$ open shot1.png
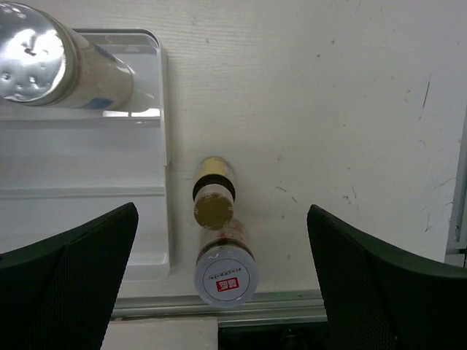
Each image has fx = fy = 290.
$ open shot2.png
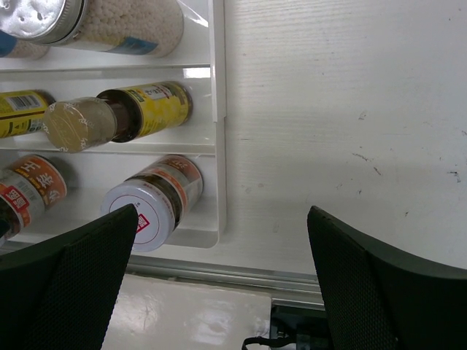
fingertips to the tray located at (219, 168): 13.5 centimetres.
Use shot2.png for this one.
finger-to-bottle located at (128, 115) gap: 9.2 centimetres.
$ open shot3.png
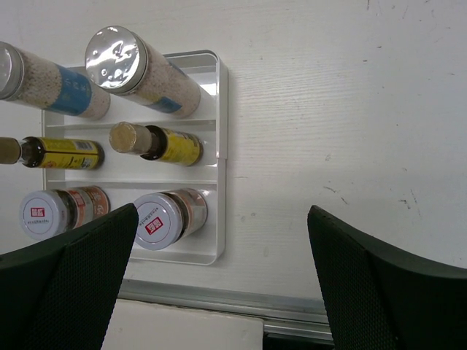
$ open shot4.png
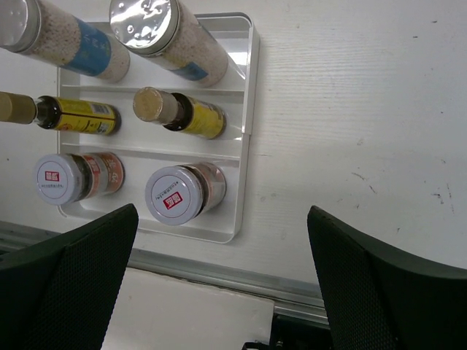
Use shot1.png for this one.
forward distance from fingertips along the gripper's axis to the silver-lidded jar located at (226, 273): 2.0 centimetres.
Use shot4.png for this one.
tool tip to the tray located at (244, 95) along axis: 19.4 centimetres.
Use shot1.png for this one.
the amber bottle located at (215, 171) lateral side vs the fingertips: Left.
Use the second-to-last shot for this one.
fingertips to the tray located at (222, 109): 23.9 centimetres.
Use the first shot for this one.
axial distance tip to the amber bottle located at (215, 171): 8.3 centimetres.
